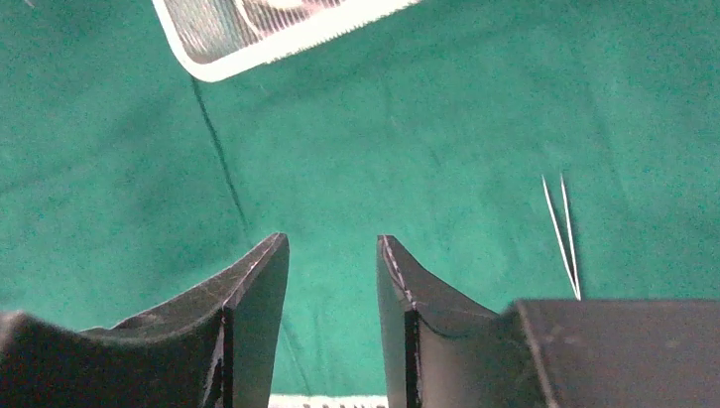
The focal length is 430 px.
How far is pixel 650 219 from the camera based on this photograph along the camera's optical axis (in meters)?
0.289

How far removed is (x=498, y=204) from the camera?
320 millimetres

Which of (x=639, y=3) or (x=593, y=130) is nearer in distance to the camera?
(x=639, y=3)

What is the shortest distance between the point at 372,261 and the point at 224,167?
16.0 cm

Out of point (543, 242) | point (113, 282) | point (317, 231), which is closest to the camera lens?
point (543, 242)

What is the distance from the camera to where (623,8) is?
25.4 centimetres

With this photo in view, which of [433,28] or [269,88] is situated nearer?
[433,28]

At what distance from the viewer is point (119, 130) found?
42.1cm

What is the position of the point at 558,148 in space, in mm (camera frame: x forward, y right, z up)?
(292, 134, 38)

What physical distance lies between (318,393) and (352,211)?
0.212 m

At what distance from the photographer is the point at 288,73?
1.113 feet

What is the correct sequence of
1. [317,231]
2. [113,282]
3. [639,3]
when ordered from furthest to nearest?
[113,282] → [317,231] → [639,3]

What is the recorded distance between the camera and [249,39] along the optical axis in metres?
0.333

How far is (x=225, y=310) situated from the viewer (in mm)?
82

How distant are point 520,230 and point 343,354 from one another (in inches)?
8.24

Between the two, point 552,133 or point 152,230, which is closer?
point 552,133

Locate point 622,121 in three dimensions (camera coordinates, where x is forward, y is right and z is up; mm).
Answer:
(275, 167, 53)

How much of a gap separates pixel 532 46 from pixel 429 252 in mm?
169

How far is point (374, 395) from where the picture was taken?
42.6 cm

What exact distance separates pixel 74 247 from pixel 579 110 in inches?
21.72

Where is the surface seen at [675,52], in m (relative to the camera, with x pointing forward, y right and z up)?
(0.253, 0.186, 0.090)

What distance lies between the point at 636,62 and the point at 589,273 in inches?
5.77

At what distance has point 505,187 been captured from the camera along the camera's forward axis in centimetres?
31.3
